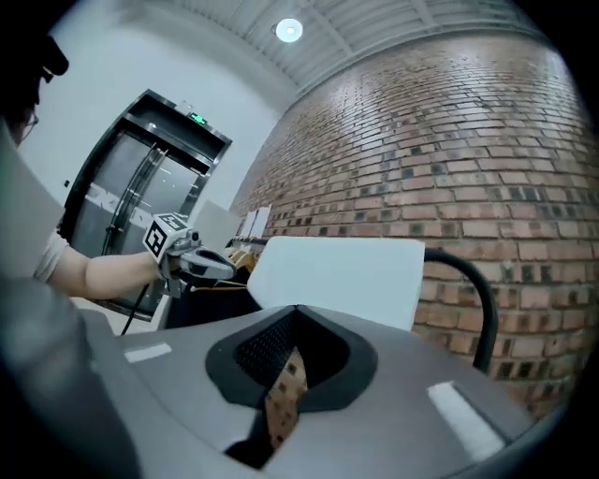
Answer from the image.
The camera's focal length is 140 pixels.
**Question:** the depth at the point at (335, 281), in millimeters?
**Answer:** I'd estimate 247 mm.

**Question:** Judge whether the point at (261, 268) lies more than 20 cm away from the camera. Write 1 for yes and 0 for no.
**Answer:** 1

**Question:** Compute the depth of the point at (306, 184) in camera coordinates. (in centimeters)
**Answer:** The point at (306, 184) sits about 87.3 cm away.

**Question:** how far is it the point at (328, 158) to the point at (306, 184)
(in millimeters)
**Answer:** 220 mm

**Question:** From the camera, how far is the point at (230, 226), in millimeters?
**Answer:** The point at (230, 226) sits about 1424 mm away.

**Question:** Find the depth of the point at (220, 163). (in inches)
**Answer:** Somewhere near 84.2 in.

